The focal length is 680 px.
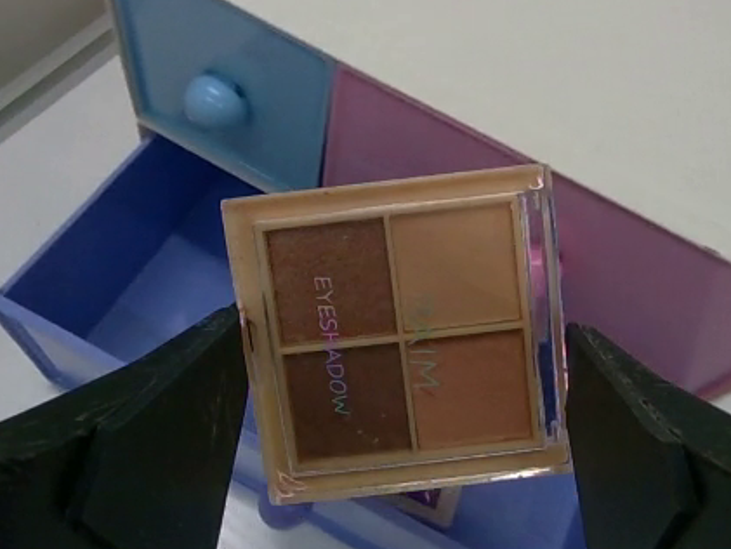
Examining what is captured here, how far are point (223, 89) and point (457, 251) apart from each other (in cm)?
11.1

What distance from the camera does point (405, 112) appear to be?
0.187 m

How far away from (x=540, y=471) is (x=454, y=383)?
0.087 feet

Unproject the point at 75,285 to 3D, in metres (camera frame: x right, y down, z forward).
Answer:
(-0.109, 0.004, 0.269)

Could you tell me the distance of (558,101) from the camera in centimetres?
18.6

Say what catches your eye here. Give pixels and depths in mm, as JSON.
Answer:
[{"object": "pinkish-tan four-pan eyeshadow palette", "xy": [400, 334], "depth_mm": 142}, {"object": "white box", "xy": [573, 32], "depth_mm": 202}, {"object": "closed light-blue drawer", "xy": [219, 84], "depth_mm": 215}, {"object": "pink drawer", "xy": [400, 124], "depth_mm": 191}]

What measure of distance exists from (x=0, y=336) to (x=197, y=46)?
0.538 feet

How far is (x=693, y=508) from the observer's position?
0.241 feet

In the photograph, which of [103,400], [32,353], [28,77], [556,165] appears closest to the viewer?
[103,400]

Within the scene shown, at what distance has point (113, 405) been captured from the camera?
9.8 centimetres

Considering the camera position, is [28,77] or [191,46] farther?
[28,77]

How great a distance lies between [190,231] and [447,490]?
16.5 centimetres

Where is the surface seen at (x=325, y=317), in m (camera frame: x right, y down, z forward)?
(-0.008, 0.009, 0.143)

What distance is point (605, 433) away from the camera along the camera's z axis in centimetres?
11.2

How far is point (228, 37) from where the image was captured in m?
0.200

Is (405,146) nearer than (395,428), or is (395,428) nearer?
(395,428)

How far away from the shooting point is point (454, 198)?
139 millimetres

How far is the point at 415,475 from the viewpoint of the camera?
5.67 inches
